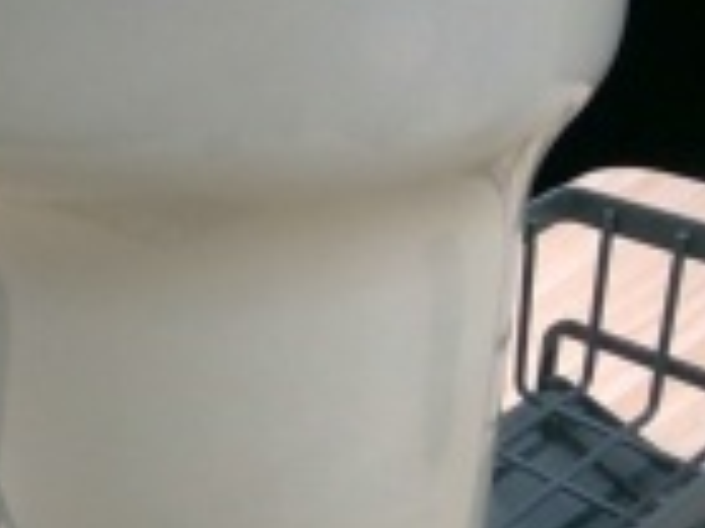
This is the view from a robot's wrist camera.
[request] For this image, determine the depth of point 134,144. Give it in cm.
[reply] 10.2 cm
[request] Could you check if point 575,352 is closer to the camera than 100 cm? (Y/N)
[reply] Y
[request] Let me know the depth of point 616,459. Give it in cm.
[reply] 31.8 cm
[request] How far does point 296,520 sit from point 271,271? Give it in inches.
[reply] 1.4 in
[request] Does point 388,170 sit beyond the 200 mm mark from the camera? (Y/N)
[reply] N
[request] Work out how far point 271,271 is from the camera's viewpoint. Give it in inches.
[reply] 4.5 in
